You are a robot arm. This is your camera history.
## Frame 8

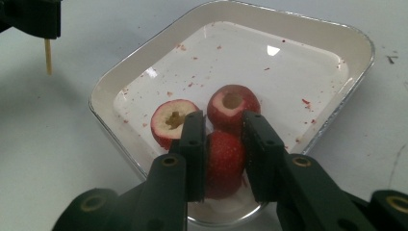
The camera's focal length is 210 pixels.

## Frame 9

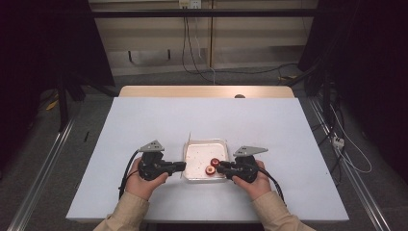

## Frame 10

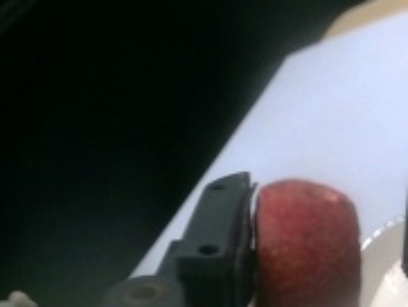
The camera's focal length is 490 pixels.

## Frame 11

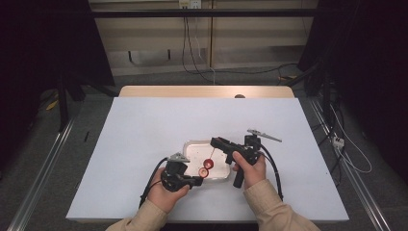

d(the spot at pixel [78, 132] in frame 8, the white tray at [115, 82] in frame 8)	49 millimetres
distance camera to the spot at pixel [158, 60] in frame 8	186 millimetres
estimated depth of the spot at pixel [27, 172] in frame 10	1070 millimetres
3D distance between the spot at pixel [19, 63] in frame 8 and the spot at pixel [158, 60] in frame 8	210 millimetres
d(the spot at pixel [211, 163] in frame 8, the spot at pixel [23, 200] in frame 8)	142 millimetres
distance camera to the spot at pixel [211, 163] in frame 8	76 millimetres
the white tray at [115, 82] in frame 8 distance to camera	172 millimetres
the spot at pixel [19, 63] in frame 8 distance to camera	265 millimetres
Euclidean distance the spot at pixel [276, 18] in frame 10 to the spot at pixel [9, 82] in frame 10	646 millimetres
